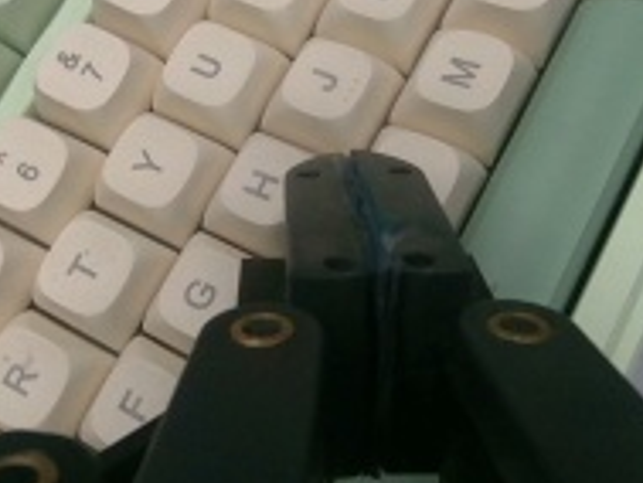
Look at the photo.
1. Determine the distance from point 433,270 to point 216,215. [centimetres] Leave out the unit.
4.6
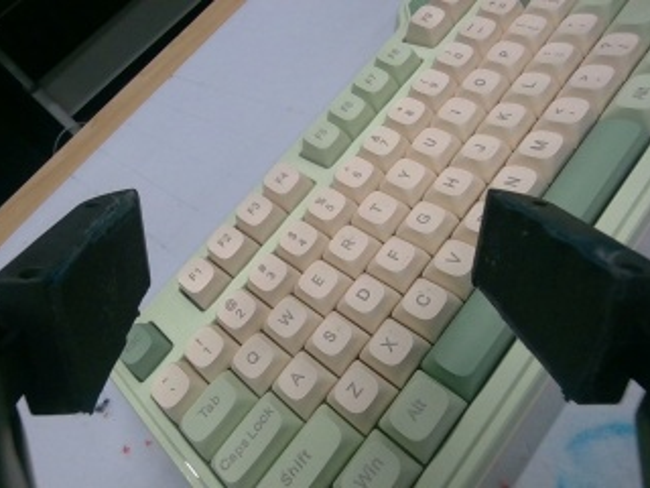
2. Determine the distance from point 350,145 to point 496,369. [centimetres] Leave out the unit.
11.5
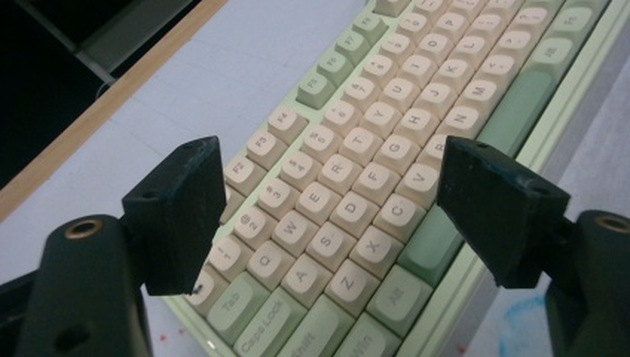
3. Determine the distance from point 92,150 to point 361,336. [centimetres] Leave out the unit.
30.5
